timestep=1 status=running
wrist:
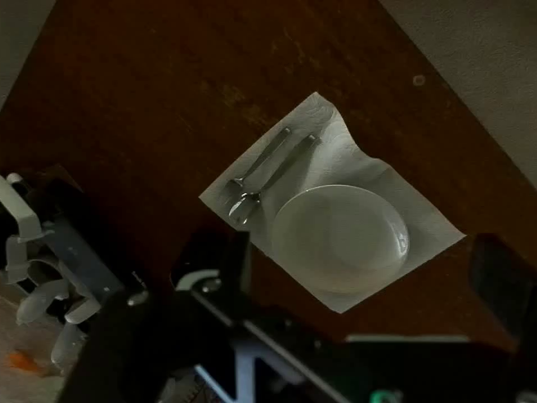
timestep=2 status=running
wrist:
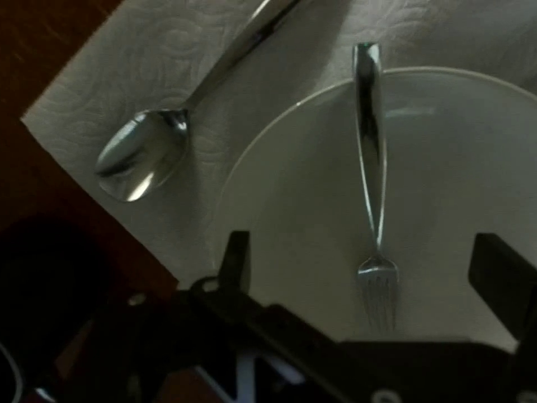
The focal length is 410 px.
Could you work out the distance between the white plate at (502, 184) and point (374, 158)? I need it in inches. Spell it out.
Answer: Three inches.
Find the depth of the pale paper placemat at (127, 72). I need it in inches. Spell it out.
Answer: Nine inches.
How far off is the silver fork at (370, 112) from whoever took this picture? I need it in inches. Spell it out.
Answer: Eight inches.
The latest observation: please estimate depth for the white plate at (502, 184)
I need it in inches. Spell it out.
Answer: Eight inches.
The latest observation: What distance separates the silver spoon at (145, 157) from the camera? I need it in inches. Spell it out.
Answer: Nine inches.
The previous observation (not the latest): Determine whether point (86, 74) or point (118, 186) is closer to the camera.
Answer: Point (86, 74).
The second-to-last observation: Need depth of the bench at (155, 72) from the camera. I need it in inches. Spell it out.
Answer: Twenty-three inches.
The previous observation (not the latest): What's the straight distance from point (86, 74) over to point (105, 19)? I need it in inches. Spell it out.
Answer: Four inches.
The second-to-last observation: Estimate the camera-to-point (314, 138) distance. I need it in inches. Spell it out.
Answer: Twenty-three inches.
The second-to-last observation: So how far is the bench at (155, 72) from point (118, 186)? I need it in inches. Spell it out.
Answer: Nine inches.
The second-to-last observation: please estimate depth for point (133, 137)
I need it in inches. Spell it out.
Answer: Twenty-six inches.
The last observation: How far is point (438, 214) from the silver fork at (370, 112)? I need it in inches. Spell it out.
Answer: Three inches.
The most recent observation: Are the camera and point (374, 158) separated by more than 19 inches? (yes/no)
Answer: No.
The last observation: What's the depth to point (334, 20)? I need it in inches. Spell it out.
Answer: Eight inches.
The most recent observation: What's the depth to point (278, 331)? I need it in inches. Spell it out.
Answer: Three inches.
